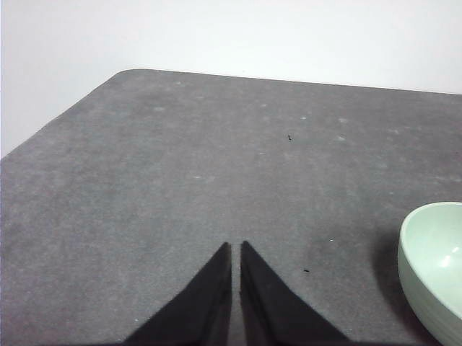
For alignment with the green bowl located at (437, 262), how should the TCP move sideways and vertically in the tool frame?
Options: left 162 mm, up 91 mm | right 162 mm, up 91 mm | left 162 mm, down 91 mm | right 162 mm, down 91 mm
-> right 162 mm, down 91 mm
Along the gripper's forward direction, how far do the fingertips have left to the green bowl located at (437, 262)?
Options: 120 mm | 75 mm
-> 120 mm
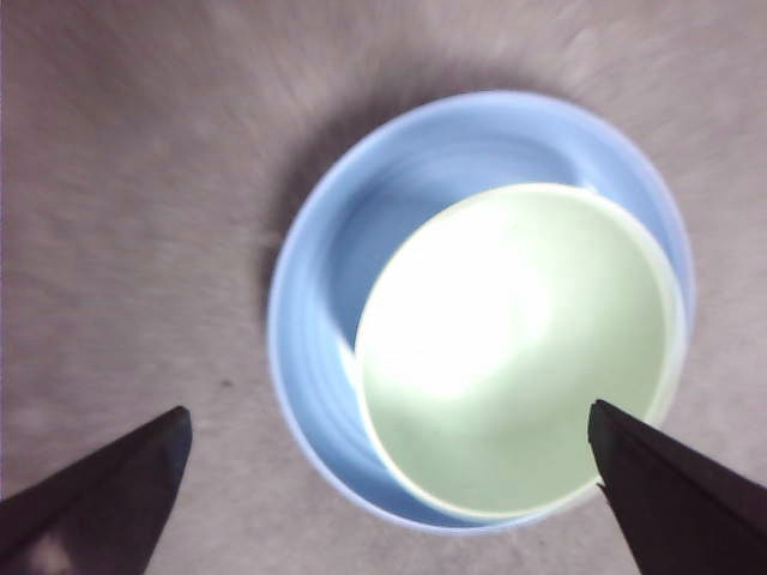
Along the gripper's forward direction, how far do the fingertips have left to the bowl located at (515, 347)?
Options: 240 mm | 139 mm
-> 139 mm
